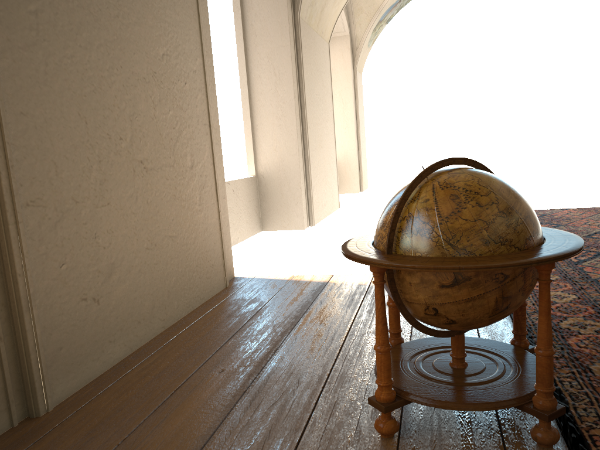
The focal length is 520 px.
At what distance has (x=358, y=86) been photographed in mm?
18231

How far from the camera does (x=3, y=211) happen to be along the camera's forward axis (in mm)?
3108

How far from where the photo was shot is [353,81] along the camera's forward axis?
17547mm

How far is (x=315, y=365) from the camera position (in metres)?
3.78

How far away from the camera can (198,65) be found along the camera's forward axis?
5.75 meters

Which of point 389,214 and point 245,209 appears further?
point 245,209

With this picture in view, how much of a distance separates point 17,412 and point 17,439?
9.5 inches

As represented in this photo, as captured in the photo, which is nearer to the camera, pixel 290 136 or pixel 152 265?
pixel 152 265

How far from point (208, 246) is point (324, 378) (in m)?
2.72

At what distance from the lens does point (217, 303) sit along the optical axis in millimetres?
5581

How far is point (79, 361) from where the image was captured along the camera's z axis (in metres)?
3.68

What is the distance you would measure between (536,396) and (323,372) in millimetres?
1484

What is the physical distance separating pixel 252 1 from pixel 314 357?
26.7ft

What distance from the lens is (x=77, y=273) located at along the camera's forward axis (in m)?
3.69

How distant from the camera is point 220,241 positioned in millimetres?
6138

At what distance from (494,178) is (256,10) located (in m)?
8.46

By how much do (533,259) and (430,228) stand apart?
48 cm

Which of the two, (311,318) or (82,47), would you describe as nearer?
(82,47)

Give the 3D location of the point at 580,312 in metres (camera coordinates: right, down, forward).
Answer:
(2.37, 0.65, 4.38)

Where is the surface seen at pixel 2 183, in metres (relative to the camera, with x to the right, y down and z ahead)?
(-1.77, -0.31, 3.08)

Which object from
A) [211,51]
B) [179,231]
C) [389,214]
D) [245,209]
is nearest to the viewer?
[389,214]

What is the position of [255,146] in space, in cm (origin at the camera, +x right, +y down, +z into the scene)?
(-90, -177, 1040)

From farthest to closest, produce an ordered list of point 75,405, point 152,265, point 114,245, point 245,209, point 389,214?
1. point 245,209
2. point 152,265
3. point 114,245
4. point 75,405
5. point 389,214
